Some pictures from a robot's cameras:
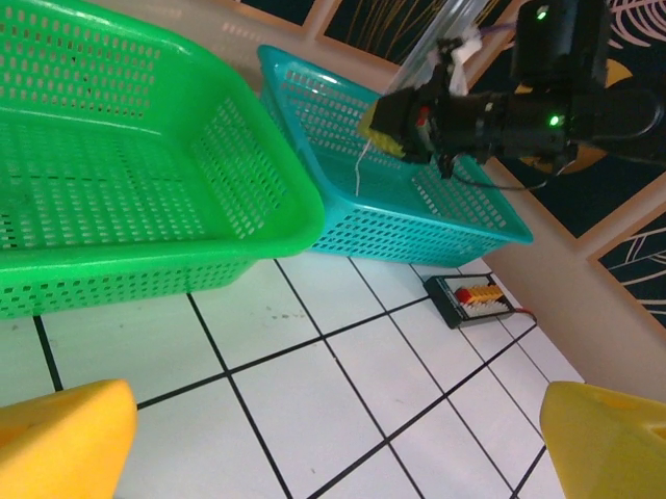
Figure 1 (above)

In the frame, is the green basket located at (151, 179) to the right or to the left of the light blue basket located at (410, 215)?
left

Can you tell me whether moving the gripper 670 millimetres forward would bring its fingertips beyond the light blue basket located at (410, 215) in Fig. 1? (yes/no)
yes

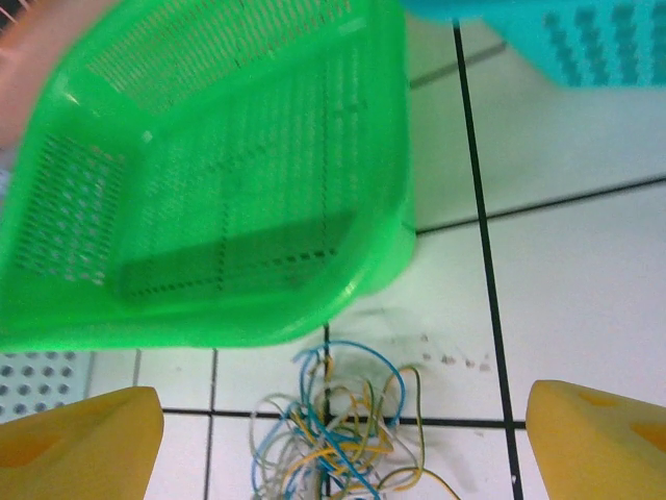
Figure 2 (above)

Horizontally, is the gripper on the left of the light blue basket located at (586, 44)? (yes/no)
yes

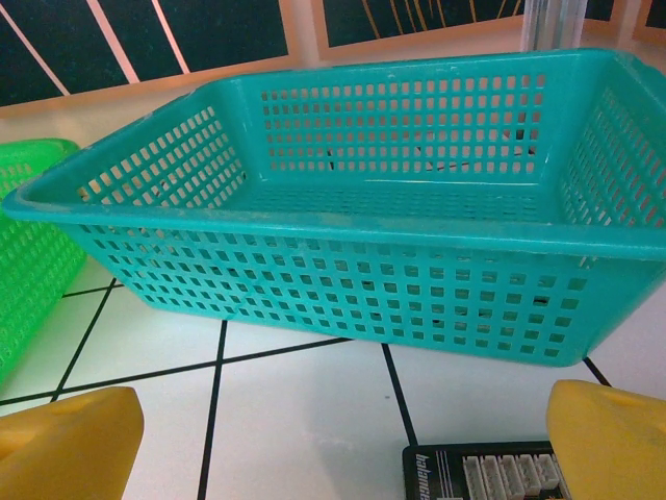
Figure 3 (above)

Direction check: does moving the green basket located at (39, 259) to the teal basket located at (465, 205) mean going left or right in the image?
right

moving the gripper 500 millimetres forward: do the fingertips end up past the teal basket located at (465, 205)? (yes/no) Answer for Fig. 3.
yes

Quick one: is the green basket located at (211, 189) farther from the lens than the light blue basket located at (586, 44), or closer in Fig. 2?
farther

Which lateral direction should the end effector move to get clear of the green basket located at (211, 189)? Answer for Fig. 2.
right

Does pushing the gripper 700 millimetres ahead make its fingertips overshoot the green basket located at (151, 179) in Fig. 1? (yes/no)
yes

